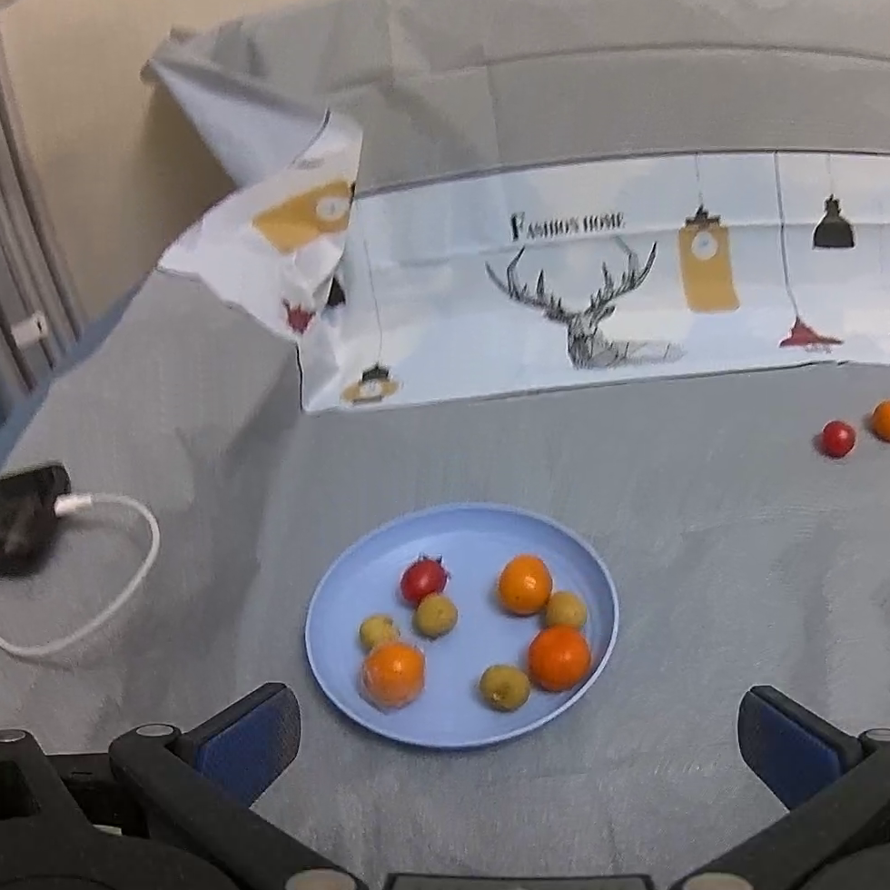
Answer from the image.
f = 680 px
How wide is the blue plate, so I know how far to open the claw? (Unit: inches) Digits only. -> 7.7
Judging from the image, how far is the red tomato @ <424, 578> from the blue plate @ <475, 538>? (Unit: inches) Digits only. -> 2.4
